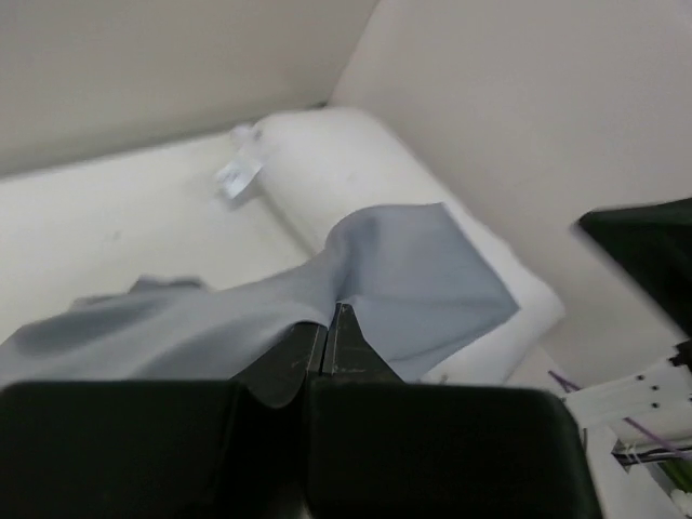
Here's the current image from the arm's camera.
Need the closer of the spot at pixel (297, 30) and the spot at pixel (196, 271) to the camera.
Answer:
The spot at pixel (196, 271)
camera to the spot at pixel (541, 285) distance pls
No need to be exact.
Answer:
724 millimetres
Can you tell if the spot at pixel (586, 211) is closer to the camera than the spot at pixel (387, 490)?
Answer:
Nope
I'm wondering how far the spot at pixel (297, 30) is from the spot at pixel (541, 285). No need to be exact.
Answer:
636 millimetres
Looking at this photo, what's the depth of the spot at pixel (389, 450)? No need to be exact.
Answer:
30 millimetres
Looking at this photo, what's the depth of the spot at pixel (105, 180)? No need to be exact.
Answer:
686 millimetres
